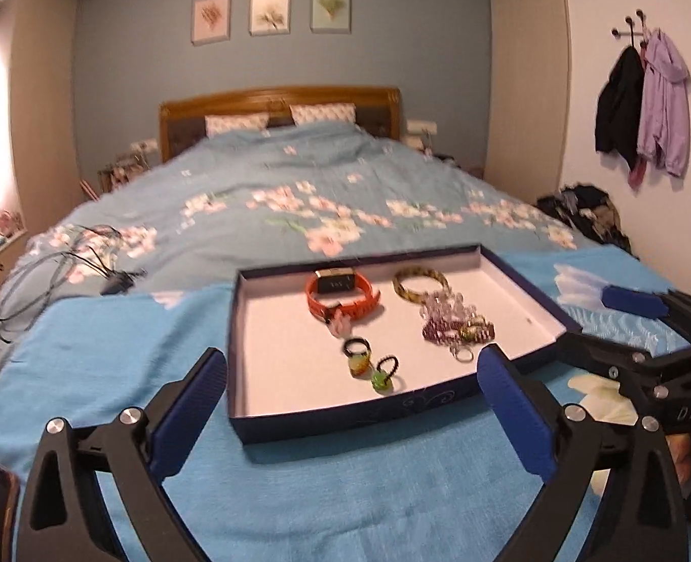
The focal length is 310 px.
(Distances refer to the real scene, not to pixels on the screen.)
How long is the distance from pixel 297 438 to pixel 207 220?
55.8 cm

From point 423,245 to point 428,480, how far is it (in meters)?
0.476

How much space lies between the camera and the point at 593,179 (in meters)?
1.333

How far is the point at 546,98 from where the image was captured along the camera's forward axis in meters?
1.526

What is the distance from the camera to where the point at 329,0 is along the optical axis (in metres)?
1.581

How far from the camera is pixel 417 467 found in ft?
0.546

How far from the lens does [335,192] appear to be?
930 millimetres

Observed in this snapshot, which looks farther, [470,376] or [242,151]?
[242,151]

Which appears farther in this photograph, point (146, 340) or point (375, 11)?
point (375, 11)

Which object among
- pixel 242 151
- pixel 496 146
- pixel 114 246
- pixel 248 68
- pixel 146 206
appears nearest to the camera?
pixel 114 246

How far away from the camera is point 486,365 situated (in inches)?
4.08

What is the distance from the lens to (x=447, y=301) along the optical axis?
31.6 centimetres

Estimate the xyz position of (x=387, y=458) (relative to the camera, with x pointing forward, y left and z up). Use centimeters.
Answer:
(17.4, -2.6, -11.2)

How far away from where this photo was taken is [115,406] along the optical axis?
17.8cm

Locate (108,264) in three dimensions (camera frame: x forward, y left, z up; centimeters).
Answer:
(58.6, 56.7, 2.8)

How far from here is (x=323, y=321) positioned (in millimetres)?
291

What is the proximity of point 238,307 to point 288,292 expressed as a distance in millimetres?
62

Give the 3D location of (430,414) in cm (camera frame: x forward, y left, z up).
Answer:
(20.2, -5.9, -9.6)

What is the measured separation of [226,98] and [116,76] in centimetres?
104.9

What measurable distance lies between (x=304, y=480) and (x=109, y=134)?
281.5cm

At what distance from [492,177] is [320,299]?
8.480ft

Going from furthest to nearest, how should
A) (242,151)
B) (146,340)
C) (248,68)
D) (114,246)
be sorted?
1. (248,68)
2. (242,151)
3. (114,246)
4. (146,340)

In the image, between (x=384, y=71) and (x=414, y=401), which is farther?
(x=384, y=71)
